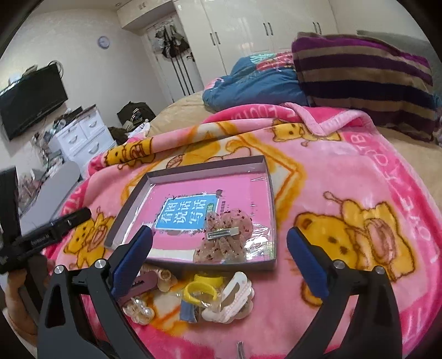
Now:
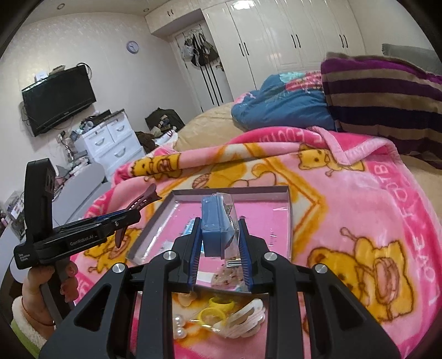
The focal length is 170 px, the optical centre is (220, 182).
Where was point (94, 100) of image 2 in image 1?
[66, 98]
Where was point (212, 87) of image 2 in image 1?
[183, 78]
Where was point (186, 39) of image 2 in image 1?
[157, 32]
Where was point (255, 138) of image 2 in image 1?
[227, 116]
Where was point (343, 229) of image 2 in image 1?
[326, 193]
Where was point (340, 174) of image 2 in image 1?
[316, 143]
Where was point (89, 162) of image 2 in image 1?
[63, 161]
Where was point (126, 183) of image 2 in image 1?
[100, 173]
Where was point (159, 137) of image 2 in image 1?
[132, 131]
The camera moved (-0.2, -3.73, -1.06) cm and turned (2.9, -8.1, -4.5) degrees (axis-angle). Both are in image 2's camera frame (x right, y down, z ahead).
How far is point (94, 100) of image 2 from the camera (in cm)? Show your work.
Match in image 1: (66, 98)
Lens distortion: too large to triangulate
Depth: about 122.1 cm
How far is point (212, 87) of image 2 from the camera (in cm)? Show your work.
Match in image 1: (183, 78)
Lens distortion: too large to triangulate
Depth: about 291.6 cm
